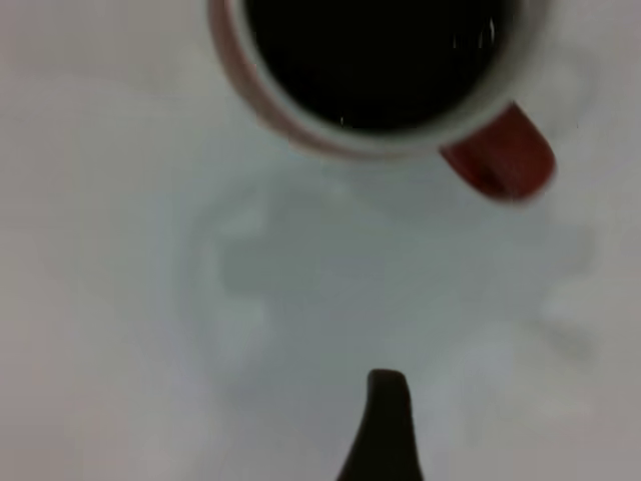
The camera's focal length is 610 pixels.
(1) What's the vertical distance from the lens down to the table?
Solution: About 261 millimeters.
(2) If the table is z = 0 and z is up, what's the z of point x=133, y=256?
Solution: About 0 millimeters.
